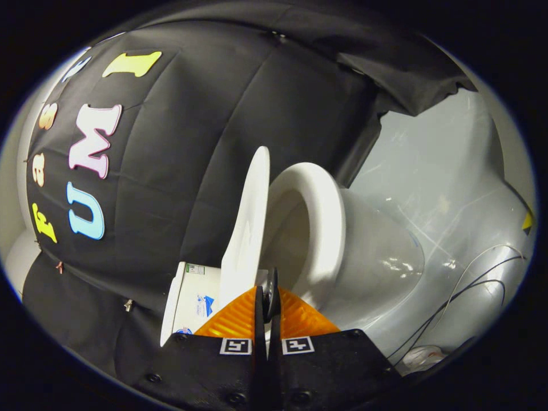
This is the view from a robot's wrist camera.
what is distance of the tank @ column 194, row 297 to the camera
The estimated depth of the tank @ column 194, row 297 from the camera is 416 mm.
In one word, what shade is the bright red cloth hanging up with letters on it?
Black
What distance separates the point at column 172, row 109 from the camera?
In this image, the depth of the point at column 172, row 109 is roughly 519 mm.
what is distance of the point at column 204, row 293 to the camera
The camera's distance to the point at column 204, row 293 comes out to 440 mm.
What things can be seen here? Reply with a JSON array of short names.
["toilet", "cloth backdrop", "decorative letters", "gripper with orange fingers", "square printed markers", "cables"]
Depth ordering question: the point at column 141, row 267 in front of the point at column 161, row 145 relative to the camera? True or false?
False
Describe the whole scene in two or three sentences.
A fisheye view shows a white toilet with its lid raised, in front of a black cloth with colourful letters stuck on it. A gripper with orange fingers and two square printed markers reaches in from the bottom. The floor on the right is shiny and grey, with some thin cables lying on it.
